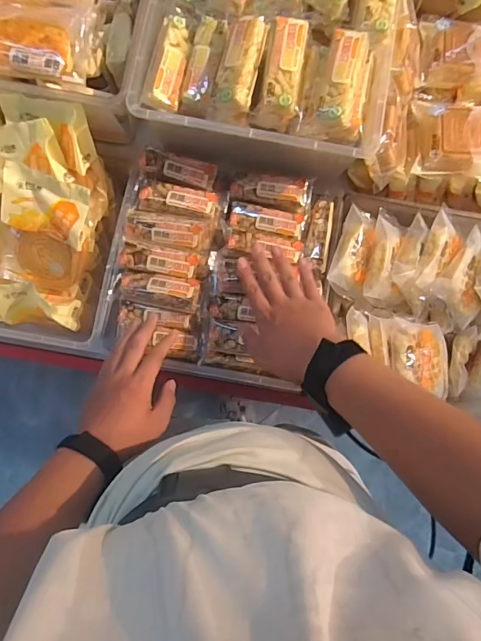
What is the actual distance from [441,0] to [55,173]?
2.011ft

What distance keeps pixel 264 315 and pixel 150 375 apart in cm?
14.9

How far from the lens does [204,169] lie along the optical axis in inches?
23.15

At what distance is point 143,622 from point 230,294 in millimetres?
417

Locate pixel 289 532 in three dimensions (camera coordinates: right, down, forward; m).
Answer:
(0.029, 0.126, 0.255)

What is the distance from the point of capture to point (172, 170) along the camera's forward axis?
58.9 centimetres

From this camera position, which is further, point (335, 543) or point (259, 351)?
point (259, 351)

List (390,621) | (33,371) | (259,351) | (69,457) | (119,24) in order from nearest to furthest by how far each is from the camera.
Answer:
(390,621)
(69,457)
(259,351)
(119,24)
(33,371)

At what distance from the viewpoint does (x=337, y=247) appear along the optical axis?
0.592 meters

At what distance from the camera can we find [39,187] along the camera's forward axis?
0.538 meters

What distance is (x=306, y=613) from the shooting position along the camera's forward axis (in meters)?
0.199

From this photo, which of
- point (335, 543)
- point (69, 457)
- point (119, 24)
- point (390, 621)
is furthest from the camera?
point (119, 24)

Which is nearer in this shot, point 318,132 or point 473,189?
point 318,132

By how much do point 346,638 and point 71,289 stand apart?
1.861 feet

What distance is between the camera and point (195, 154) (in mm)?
592

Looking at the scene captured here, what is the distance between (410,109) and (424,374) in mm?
365

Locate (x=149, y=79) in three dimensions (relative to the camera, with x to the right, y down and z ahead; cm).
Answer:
(-10.8, -28.5, 50.5)

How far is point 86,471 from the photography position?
42.7 cm

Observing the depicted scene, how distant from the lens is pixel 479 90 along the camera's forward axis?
58.0 cm

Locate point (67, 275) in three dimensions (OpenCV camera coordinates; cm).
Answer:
(-24.0, -6.2, 59.2)

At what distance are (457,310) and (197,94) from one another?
0.446m

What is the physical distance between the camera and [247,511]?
0.282 metres

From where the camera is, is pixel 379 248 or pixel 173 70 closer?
pixel 173 70
